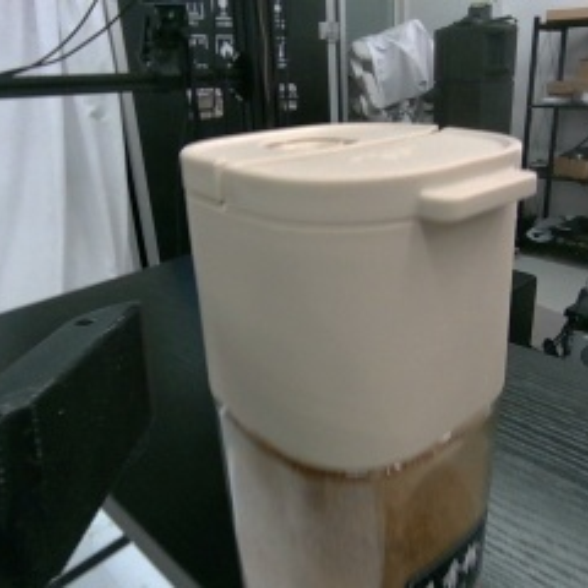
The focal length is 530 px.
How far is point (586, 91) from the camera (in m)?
2.65
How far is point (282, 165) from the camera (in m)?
0.09
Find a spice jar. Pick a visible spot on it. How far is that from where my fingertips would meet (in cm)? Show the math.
Where the fingertips would meet: at (377, 324), depth ≈ 11.2 cm
Spice jar: at (356, 356), depth ≈ 8.9 cm
Ahead = object depth − fingertip depth = 8.9 − 11.2 = -2.3 cm
Right of the fingertips ≈ -0.5 cm
Down from the fingertips ≈ 0.4 cm
Total distance = √(ahead² + right² + down²) = √((-2.3)² + (-0.5)² + 0.4²) = 2.4 cm
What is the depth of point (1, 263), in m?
1.65
